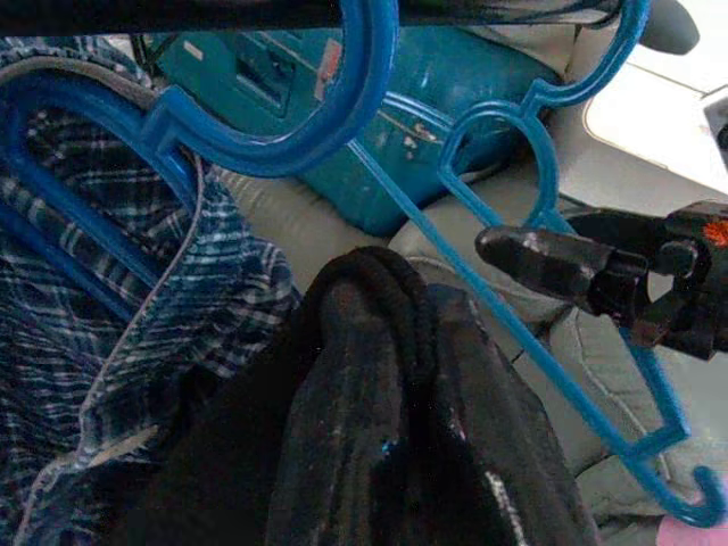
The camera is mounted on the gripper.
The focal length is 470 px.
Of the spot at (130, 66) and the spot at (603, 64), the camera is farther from the spot at (603, 64).
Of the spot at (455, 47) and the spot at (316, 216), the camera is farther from the spot at (316, 216).
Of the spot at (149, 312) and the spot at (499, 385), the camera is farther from the spot at (149, 312).
